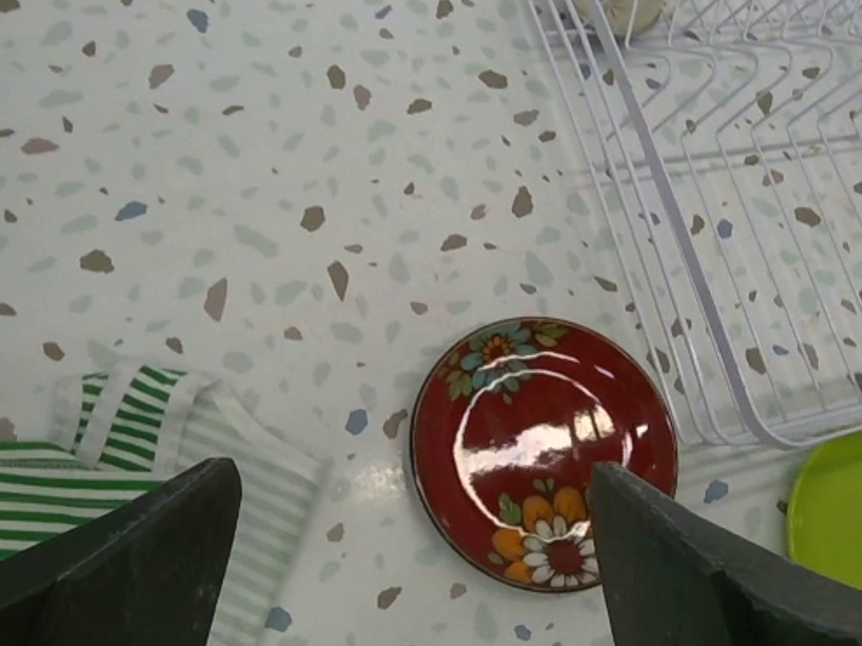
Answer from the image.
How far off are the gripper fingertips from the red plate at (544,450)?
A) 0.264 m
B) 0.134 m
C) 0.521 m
A)
